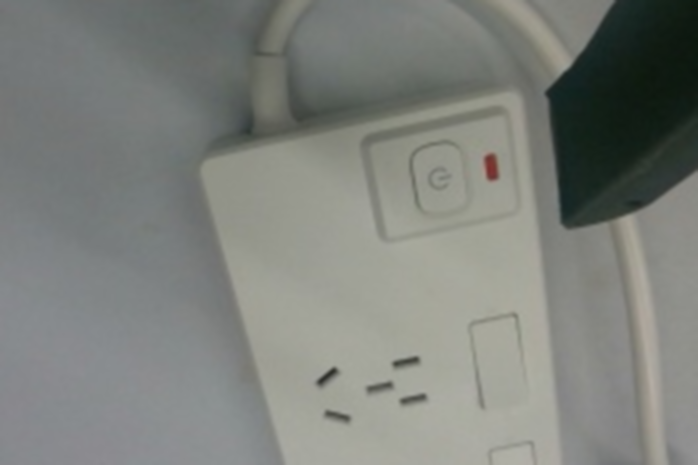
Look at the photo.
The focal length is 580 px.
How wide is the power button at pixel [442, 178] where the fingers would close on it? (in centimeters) 1.3 cm
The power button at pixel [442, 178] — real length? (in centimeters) 1.9 cm
